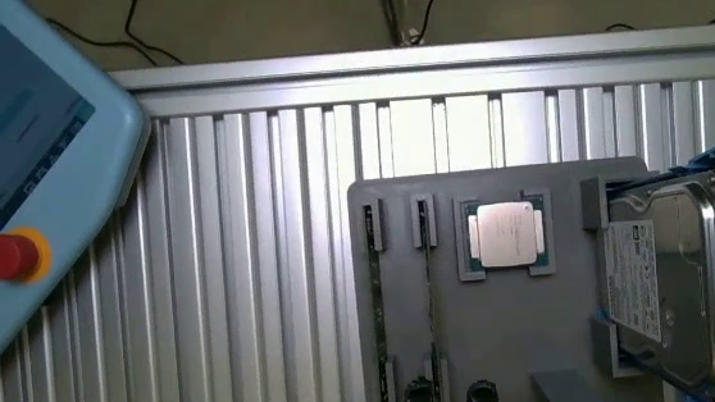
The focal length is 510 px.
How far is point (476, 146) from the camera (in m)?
0.353
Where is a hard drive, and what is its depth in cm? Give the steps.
Position in the image: (687, 306)
Edges: (681, 174), (695, 397)
Size in the image = √((695 - 681)² + (397 - 174)²) = 223 px
Real size ≈ 10.0 cm
Depth = focal length · real size / size in the image = 510 · 10.0 / 223 = 22.9 cm
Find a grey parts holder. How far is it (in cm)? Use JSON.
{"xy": [514, 325], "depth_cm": 34.9}
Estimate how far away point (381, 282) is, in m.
0.352
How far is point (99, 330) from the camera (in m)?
0.367
